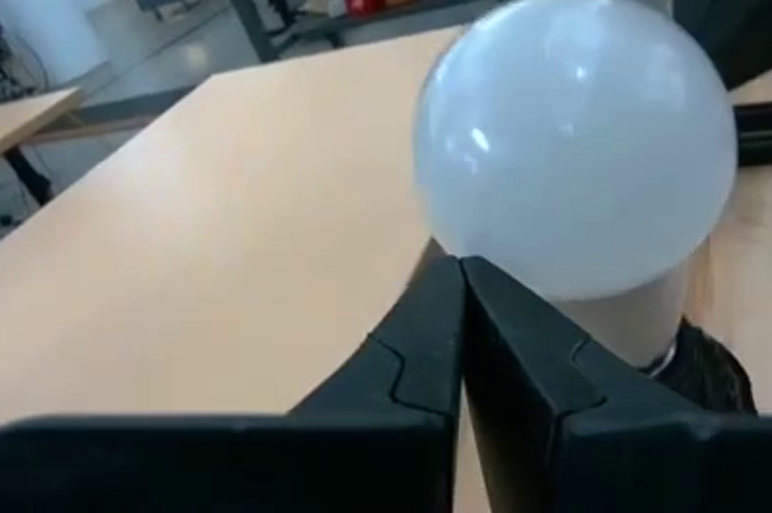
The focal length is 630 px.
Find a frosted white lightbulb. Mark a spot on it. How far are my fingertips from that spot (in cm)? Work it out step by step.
Where the fingertips would meet: pixel (462, 284), depth ≈ 11.0 cm
Frosted white lightbulb: pixel (578, 121), depth ≈ 11.4 cm
Forward = object depth - fingertip depth = 11.4 - 11.0 = 0.4 cm
Right of the fingertips ≈ 2.1 cm
Down from the fingertips ≈ -2.9 cm
Distance = √(forward² + right² + down²) = √(0.4² + 2.1² + (-2.9)²) = 3.6 cm
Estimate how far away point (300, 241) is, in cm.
65.3
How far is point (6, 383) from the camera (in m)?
0.61
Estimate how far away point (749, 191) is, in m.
0.49
